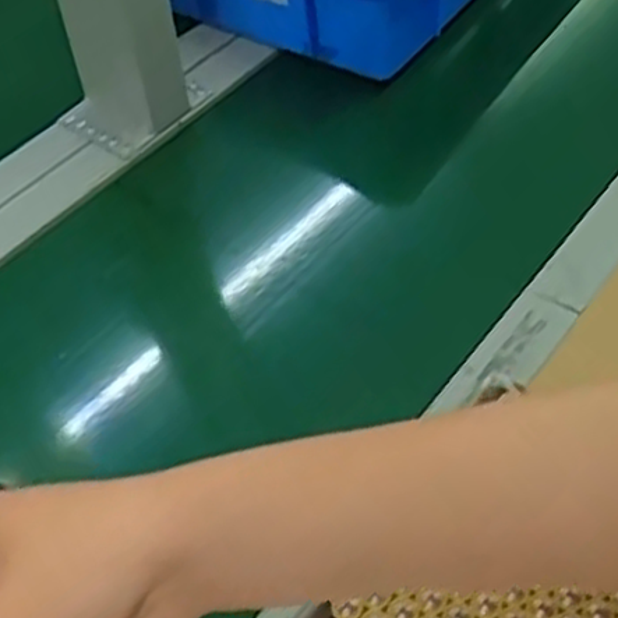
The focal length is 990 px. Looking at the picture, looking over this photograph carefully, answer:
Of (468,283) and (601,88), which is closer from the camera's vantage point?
(601,88)

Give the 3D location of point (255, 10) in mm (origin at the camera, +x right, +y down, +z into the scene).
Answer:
(-43, -242, 793)

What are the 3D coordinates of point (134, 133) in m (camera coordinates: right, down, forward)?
(-0.132, -0.134, 0.750)

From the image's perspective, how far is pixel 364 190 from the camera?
2.929 ft

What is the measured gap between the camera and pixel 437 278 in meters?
0.917

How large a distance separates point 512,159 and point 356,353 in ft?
0.858

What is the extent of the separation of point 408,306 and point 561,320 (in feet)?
1.113

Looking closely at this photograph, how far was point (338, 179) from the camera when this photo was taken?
0.892 meters

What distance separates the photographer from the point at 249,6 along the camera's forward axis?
2.608ft

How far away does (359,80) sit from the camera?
2.692 feet

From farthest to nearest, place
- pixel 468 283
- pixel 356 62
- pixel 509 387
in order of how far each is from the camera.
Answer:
pixel 468 283, pixel 356 62, pixel 509 387

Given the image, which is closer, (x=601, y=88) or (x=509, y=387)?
(x=509, y=387)

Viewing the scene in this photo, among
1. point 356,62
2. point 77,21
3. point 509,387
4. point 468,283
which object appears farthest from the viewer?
point 468,283

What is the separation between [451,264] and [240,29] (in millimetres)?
283

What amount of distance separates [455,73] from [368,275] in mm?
204

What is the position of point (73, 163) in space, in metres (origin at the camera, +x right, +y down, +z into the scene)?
(-0.175, -0.108, 0.738)

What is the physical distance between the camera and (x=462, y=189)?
0.853m

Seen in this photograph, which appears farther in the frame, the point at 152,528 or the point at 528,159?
the point at 528,159

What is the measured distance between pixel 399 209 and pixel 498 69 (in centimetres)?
18.7

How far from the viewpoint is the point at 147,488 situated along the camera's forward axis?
37.4 cm

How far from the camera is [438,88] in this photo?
867 mm

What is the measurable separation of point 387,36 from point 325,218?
205mm

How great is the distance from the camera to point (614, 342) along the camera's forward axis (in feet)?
2.627
